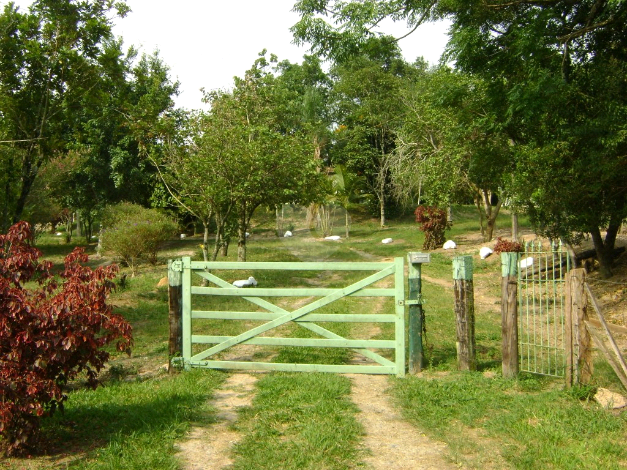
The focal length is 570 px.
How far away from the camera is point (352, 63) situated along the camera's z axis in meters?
36.5

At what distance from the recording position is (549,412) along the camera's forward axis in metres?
5.00

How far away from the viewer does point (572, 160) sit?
9391 mm

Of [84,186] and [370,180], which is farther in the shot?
[370,180]

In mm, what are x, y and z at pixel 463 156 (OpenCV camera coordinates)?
(5333, -2770, 20078)

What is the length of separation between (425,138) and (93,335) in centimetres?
2179

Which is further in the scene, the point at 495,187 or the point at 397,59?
the point at 397,59

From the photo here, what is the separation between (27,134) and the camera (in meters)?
10.9

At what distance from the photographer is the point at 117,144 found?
27078 millimetres

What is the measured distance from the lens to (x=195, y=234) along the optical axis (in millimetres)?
36062

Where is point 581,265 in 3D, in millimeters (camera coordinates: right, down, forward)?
(6168, 710, 13000)

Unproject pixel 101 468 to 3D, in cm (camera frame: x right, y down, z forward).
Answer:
(-154, 170, 411)

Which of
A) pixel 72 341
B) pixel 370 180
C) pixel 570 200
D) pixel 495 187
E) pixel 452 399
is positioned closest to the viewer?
pixel 72 341

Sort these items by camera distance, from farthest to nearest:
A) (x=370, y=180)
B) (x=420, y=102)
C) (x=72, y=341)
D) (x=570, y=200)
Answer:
(x=370, y=180), (x=420, y=102), (x=570, y=200), (x=72, y=341)

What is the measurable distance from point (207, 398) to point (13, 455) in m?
1.88

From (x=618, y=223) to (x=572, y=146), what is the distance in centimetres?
219

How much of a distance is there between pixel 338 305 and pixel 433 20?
20.1 feet

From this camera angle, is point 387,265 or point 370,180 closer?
point 387,265

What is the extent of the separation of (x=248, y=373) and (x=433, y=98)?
9002 mm

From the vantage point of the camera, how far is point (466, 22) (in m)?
10.6

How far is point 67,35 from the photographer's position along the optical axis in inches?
419

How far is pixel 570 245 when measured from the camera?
39.3 ft

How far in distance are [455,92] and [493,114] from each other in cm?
142
